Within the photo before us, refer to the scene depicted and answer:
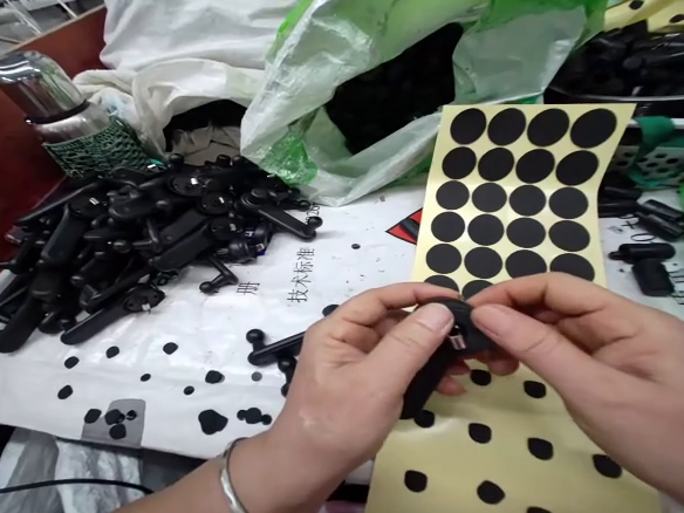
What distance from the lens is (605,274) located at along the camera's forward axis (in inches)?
12.55

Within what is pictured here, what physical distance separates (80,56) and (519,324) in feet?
2.29

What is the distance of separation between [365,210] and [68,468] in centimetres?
43.8

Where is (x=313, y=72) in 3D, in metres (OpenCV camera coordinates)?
(-0.022, -0.187, 0.266)

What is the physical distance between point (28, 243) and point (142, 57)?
351 millimetres

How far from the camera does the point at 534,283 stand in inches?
7.09

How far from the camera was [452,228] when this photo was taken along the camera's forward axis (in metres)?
0.36

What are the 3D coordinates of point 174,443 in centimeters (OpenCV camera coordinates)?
(-12.3, 18.0, 26.3)

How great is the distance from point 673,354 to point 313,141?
401 millimetres

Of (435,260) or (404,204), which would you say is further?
(404,204)

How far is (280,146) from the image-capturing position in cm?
36.4

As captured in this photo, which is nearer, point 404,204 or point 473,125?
point 473,125

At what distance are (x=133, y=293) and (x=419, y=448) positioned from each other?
287 mm

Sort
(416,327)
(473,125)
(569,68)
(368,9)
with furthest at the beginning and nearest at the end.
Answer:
(569,68) > (473,125) > (368,9) > (416,327)

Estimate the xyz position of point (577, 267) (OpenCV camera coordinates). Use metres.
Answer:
(0.187, 0.010, 0.325)

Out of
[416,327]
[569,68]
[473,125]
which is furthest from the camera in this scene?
[569,68]

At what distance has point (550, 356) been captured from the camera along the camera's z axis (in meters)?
0.16

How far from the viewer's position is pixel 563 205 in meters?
0.35

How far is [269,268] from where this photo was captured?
1.206ft

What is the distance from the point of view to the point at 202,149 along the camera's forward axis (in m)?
0.55

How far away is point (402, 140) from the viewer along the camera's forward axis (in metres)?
0.37

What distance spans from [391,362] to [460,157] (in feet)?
0.93
